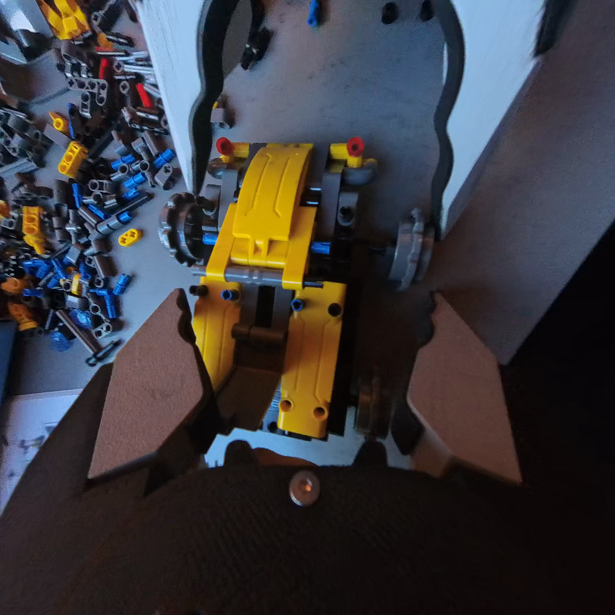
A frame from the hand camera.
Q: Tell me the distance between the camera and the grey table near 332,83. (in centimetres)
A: 14.8 cm
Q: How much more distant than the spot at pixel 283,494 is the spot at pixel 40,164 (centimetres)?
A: 13.3 cm
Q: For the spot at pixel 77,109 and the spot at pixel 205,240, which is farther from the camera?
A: the spot at pixel 77,109
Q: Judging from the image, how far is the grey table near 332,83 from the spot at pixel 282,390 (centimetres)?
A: 17.2 cm
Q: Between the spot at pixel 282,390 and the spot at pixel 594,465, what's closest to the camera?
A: the spot at pixel 282,390
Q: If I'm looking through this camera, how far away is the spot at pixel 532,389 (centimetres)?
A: 15.8 cm
